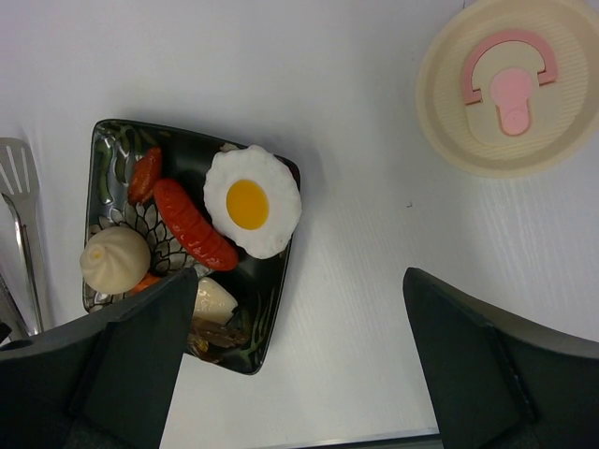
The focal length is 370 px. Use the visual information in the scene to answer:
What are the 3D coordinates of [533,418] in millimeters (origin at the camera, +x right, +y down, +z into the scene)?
(42, 35, 66)

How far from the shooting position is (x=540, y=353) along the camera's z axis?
0.210 ft

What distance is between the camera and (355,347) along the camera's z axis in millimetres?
310

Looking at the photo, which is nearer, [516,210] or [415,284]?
[415,284]

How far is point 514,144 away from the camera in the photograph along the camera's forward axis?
0.238 meters

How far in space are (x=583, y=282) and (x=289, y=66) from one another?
265mm

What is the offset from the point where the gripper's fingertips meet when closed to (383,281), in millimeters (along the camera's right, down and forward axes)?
(66, 23, 144)

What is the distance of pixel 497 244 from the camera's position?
0.265 metres

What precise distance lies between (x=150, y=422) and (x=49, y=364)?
0.052 m

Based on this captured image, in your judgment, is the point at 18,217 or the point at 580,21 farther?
the point at 18,217

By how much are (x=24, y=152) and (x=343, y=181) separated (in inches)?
12.69

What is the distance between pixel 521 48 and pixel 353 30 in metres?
0.112

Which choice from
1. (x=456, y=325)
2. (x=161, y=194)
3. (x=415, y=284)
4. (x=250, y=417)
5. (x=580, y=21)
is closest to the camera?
(x=456, y=325)

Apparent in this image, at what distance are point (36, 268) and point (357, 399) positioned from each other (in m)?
0.356

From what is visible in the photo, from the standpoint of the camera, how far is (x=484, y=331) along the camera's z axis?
8.4cm

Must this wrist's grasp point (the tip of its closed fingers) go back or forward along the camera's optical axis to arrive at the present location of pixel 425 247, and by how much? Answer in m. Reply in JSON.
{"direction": "forward", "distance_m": 0.130}

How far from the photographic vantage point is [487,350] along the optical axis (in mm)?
82

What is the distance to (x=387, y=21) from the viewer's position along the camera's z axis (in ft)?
0.844

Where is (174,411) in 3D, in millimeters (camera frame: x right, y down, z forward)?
(-134, 190, 379)

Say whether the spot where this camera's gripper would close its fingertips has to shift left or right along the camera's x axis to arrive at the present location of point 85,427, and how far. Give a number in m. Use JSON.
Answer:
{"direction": "left", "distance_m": 0.043}

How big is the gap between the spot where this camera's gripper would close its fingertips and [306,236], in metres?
0.155

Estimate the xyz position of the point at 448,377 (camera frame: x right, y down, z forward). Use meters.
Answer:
(0.042, 0.043, 0.105)

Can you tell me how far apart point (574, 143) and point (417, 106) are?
0.099m

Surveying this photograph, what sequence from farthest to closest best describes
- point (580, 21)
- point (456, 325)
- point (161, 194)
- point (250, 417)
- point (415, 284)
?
point (250, 417) > point (161, 194) > point (580, 21) > point (415, 284) > point (456, 325)

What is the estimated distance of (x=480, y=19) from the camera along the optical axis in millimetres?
231

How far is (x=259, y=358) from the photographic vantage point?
12.11 inches

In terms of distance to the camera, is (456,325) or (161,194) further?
(161,194)
